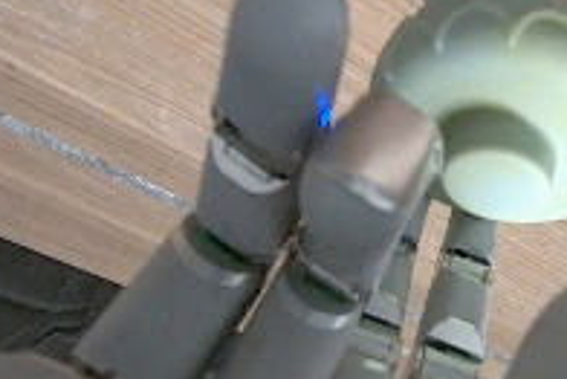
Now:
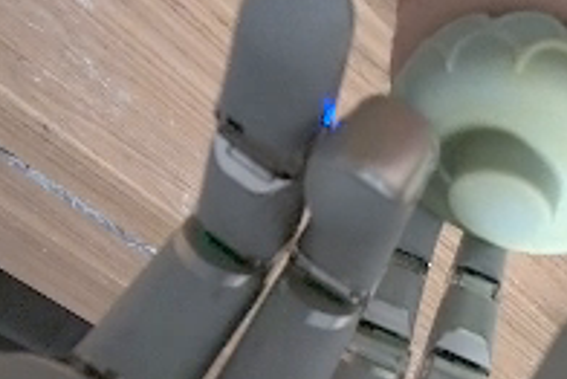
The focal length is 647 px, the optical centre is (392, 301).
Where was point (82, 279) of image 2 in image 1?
[71, 225]
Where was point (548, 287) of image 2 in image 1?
hidden
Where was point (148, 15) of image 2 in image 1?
out of view
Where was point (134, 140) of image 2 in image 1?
[102, 60]
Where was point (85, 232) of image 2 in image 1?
[68, 174]
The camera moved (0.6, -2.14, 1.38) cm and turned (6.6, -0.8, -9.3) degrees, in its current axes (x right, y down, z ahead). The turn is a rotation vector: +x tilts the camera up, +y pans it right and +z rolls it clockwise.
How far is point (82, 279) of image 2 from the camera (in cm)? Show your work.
Same point in image 1: (71, 225)
Lens distortion: small, but non-square pixels can throw off triangulation
Estimated depth: about 55.5 cm
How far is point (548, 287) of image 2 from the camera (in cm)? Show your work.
Same point in image 1: hidden, so can't triangulate
Estimated depth: about 31.2 cm
